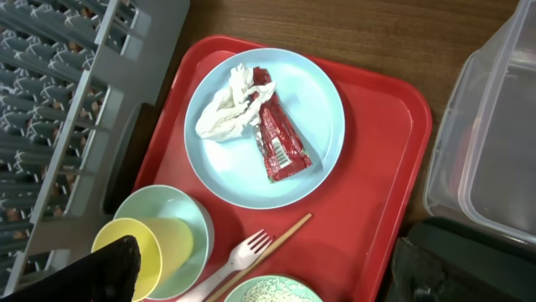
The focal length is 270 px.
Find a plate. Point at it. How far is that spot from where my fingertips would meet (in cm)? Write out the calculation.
Where the fingertips would meet: pixel (264, 250), depth ≈ 9.5 cm
Plate: pixel (228, 164), depth ≈ 32.5 cm
Ahead = object depth - fingertip depth = 32.5 - 9.5 = 23.0 cm
Right of the fingertips ≈ -4.4 cm
Down from the fingertips ≈ -1.9 cm
Distance = sqrt(ahead^2 + right^2 + down^2) = sqrt(23.0^2 + (-4.4)^2 + (-1.9)^2) = 23.5 cm
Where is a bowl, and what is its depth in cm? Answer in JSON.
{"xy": [286, 284], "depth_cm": 28.3}
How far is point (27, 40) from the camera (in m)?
0.398
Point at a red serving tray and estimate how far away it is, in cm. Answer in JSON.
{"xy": [333, 255], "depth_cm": 29.2}
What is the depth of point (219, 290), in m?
0.308
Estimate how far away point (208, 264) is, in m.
0.318
